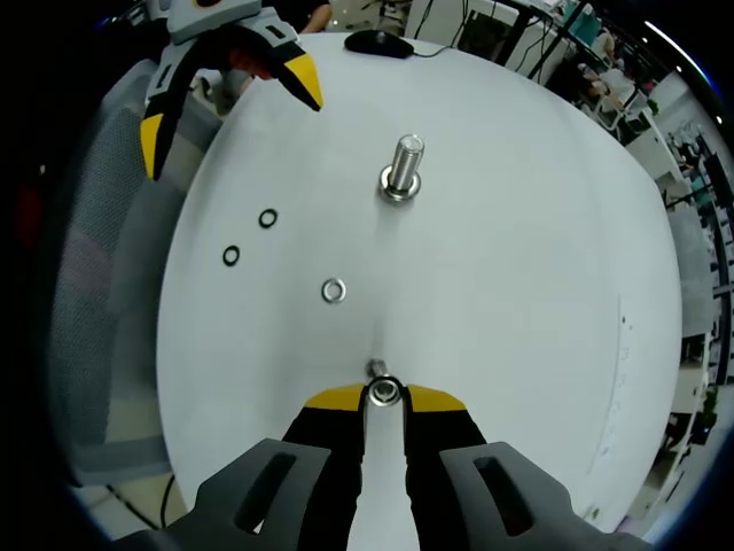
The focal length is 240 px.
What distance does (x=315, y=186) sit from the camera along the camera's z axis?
20.6 centimetres

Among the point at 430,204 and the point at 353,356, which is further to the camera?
the point at 430,204

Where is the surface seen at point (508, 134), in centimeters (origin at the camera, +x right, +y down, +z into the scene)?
(17.6, -19.2, 24.3)

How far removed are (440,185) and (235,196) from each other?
0.199m

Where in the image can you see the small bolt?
(375, 371)

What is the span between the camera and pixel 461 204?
0.701 ft

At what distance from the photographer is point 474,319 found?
19.5 centimetres

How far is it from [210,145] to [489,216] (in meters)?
0.339

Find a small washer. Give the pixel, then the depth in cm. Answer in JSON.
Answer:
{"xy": [384, 393], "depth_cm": 12.3}

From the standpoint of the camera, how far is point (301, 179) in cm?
20.6

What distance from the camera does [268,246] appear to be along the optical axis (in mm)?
193

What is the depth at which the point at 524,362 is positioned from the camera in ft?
0.629

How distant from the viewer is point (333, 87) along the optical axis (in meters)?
0.235

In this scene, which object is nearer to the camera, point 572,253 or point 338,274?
point 338,274

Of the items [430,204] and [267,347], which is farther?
[430,204]

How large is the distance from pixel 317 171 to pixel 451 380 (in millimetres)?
221

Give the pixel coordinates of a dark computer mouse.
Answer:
[375, 43]

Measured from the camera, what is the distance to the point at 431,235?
0.205 meters

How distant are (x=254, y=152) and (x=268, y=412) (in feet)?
0.829

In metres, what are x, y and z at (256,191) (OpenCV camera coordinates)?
(-0.112, -0.086, 0.201)
